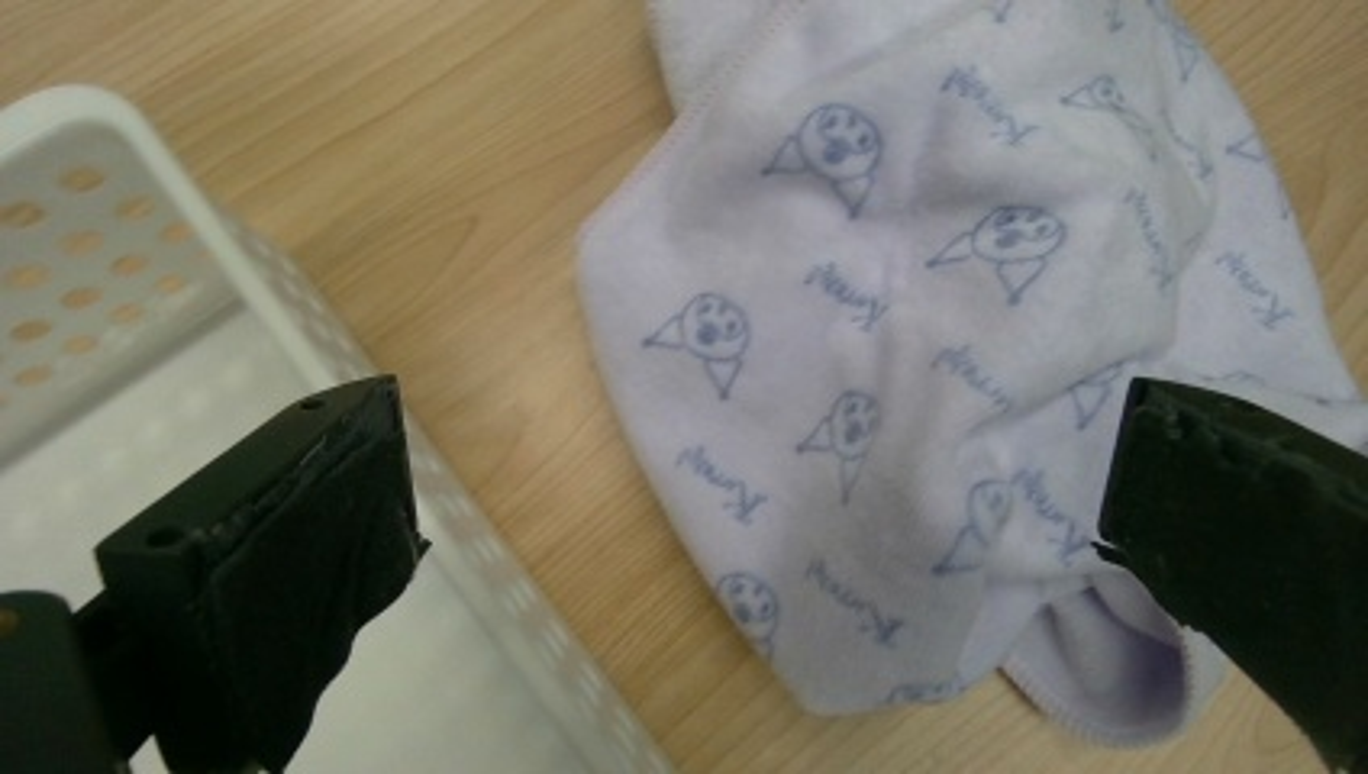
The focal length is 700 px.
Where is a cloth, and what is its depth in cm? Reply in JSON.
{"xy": [905, 369], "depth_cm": 16.5}
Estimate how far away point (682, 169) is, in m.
0.20
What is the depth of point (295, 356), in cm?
14.0
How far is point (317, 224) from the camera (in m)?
0.23
